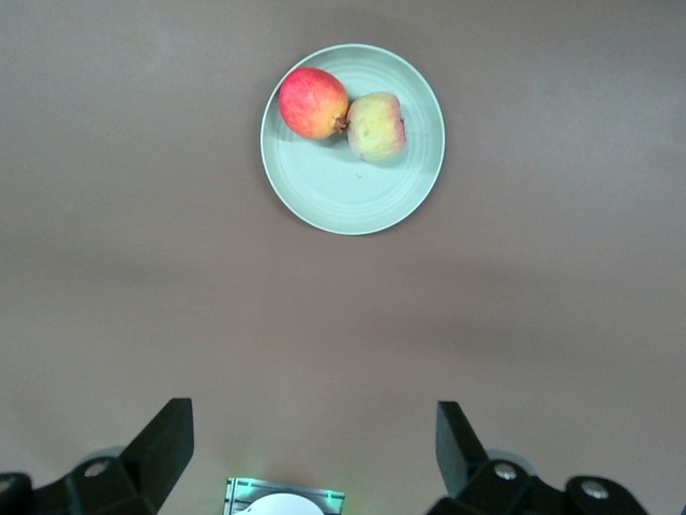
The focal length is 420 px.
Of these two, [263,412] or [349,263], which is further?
[263,412]

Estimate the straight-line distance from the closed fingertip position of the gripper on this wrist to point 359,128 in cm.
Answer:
37.1

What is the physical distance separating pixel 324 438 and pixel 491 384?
266 mm

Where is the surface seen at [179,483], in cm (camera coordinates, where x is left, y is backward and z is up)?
(26.9, -66.5, -36.3)

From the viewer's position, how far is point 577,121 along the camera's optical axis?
51.6 centimetres

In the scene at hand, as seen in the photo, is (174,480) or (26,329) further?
(26,329)

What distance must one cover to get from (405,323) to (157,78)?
1.485 feet

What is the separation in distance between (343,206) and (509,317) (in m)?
0.281

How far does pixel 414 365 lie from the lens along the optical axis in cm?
60.4

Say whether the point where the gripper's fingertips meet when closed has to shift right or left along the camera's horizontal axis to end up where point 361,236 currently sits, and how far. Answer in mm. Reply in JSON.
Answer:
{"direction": "right", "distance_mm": 32}

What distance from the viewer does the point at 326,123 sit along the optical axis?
47.5 cm

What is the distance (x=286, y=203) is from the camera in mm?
529

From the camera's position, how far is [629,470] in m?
0.648

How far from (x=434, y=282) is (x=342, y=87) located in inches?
10.99

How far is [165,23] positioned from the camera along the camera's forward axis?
1.607 feet

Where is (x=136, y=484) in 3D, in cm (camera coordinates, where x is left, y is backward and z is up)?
(5.7, -11.2, -6.2)

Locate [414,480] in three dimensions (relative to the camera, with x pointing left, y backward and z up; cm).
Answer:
(-10.9, -65.6, -35.1)

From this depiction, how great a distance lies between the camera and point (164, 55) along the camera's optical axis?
1.638ft

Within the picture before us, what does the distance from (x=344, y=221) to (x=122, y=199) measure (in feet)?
0.969

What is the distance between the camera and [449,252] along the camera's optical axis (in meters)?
0.561

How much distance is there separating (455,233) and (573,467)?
431mm

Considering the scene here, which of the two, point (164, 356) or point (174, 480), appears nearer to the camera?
point (174, 480)

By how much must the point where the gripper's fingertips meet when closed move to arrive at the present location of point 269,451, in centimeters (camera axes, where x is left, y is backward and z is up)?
(10.8, -48.2, -24.1)

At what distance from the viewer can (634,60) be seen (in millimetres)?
497

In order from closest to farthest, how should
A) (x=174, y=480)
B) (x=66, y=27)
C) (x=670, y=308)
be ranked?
1. (x=174, y=480)
2. (x=66, y=27)
3. (x=670, y=308)

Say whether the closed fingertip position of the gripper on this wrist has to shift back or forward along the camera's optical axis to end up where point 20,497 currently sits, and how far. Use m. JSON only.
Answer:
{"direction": "back", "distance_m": 0.066}

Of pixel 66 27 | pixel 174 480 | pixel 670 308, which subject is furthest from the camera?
pixel 670 308
